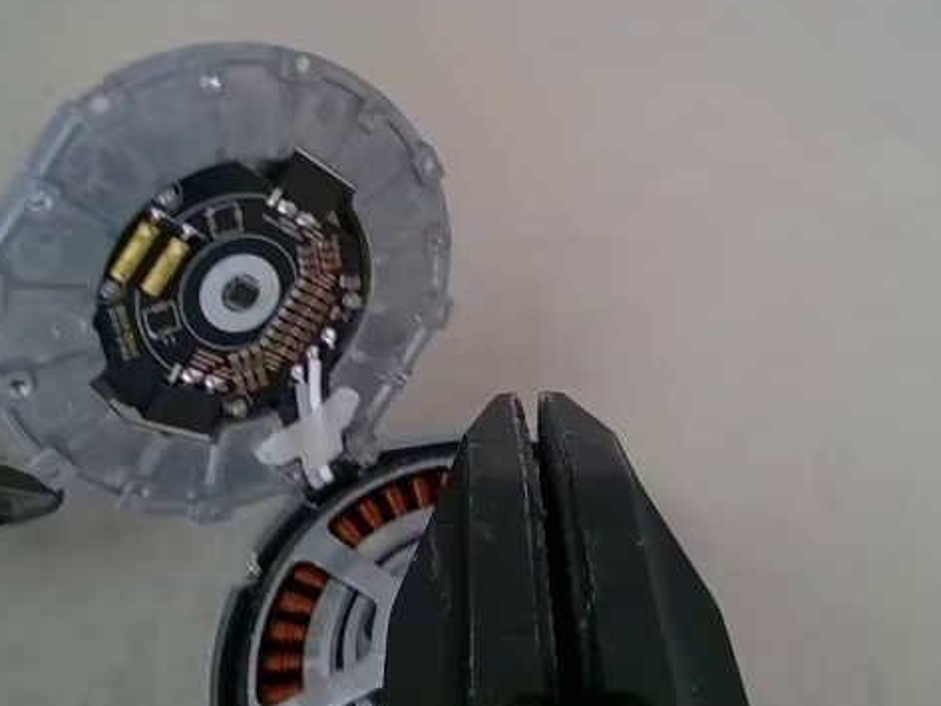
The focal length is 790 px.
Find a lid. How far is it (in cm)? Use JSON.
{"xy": [203, 301], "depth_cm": 14.1}
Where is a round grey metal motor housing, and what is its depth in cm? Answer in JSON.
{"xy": [182, 112], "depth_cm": 12.6}
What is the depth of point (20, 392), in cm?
12.4
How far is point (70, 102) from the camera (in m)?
0.118
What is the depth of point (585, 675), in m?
0.061
